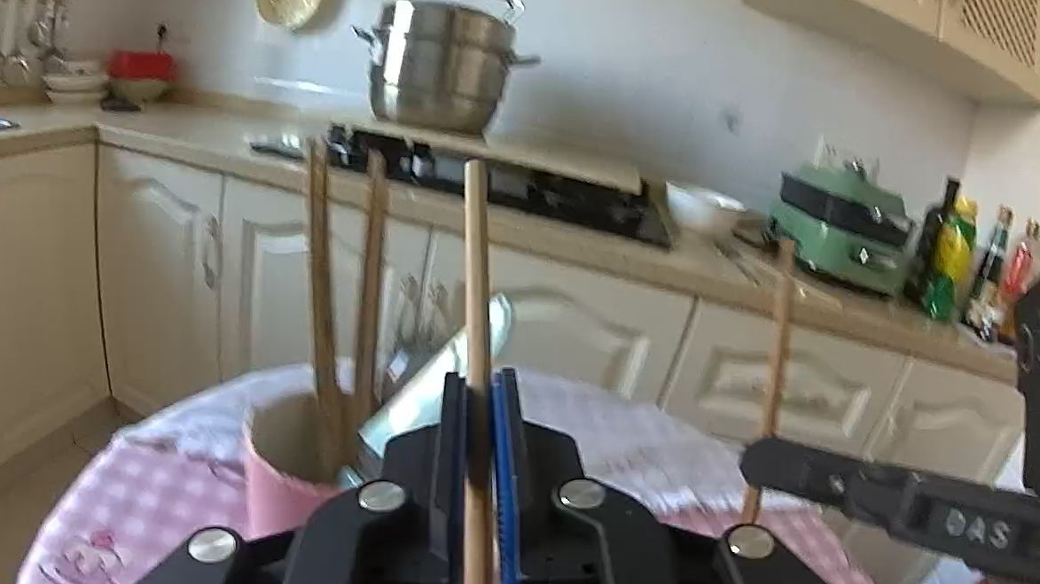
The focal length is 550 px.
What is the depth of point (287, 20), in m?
1.364
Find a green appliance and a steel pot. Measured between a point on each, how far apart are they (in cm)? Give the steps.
Green appliance: pixel (850, 229), depth ≈ 77.1 cm
Steel pot: pixel (441, 60), depth ≈ 97.1 cm
Difference in the image plane ≈ 76.9 cm
Depth difference = 97.1 - 77.1 = 20.0 cm
Straight-line distance = sqrt(difference in the image plane^2 + depth difference^2) = sqrt(76.9^2 + 20.0^2) = 79.5 cm
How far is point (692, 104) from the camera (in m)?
1.188
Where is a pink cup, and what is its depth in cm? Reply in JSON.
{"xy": [289, 432], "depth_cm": 25.0}
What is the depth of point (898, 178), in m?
1.083
